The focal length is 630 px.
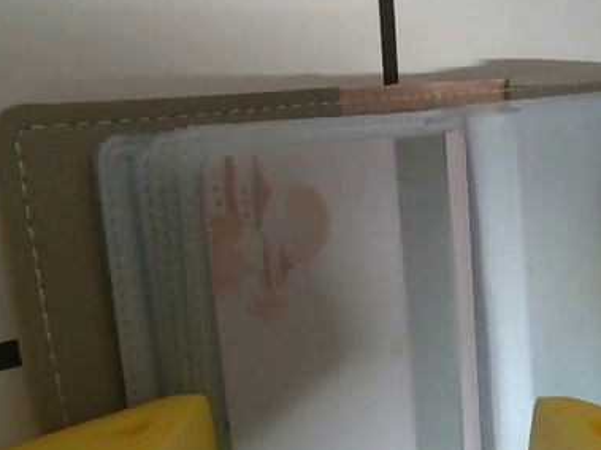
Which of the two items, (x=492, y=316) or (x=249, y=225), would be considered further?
(x=492, y=316)

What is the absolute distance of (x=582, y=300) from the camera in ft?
0.475

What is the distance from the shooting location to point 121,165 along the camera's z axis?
0.096 m

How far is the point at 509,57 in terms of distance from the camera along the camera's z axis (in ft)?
0.469

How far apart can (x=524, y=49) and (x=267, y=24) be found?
6.9 cm

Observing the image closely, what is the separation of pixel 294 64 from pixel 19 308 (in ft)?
0.197

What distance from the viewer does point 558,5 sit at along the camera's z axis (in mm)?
151

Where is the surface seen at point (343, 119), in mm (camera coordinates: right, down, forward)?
(8, -19, 110)

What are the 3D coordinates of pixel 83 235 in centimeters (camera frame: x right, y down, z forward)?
(-3.2, 0.1, 9.7)

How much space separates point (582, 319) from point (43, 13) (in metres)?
0.129

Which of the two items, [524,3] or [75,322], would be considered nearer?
[75,322]

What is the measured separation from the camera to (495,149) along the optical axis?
12.4 centimetres

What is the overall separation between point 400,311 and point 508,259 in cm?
3.0

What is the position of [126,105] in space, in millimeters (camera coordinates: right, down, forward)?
(-27, -19, 99)

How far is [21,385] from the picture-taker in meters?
0.095

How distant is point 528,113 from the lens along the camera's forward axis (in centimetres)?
12.9

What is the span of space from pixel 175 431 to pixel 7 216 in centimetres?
3.9

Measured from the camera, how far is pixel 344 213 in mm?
105

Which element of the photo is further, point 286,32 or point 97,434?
point 286,32

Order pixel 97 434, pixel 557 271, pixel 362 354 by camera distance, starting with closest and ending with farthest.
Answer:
pixel 97 434, pixel 362 354, pixel 557 271

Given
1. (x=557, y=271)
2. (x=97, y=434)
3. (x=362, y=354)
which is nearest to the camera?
(x=97, y=434)

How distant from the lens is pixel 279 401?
103mm

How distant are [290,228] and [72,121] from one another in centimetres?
3.6
